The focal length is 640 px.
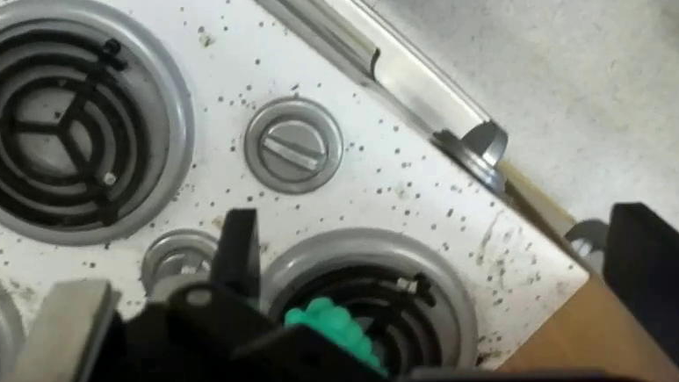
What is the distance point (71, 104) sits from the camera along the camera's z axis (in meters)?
0.332

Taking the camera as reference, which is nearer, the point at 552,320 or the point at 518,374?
the point at 518,374

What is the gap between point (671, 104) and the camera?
930 millimetres

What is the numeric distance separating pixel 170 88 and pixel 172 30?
0.030 meters

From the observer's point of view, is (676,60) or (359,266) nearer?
(359,266)

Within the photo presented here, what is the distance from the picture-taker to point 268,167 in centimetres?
34.7

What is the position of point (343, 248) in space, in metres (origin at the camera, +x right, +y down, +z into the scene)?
(0.002, 0.031, 0.360)

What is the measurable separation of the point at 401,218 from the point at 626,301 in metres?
0.212

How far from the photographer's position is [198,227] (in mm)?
366

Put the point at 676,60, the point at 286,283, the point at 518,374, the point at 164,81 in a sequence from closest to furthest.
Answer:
the point at 518,374 → the point at 164,81 → the point at 286,283 → the point at 676,60

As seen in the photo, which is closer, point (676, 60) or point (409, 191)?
point (409, 191)

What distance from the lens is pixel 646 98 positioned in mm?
926

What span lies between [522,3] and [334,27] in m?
0.528

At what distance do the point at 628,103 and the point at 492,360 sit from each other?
666mm

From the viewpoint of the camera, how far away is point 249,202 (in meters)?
0.361

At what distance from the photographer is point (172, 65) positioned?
1.088 ft

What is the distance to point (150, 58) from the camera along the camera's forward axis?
0.324 m

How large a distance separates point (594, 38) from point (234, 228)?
0.873 m

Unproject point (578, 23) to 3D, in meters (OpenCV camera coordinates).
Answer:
(0.330, -0.233, 0.890)

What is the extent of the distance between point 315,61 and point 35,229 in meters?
0.184

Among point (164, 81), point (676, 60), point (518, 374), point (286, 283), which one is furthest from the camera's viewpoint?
point (676, 60)

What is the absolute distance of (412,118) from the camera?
14.11 inches

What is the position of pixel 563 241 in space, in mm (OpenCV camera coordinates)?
(138, 31, 403)
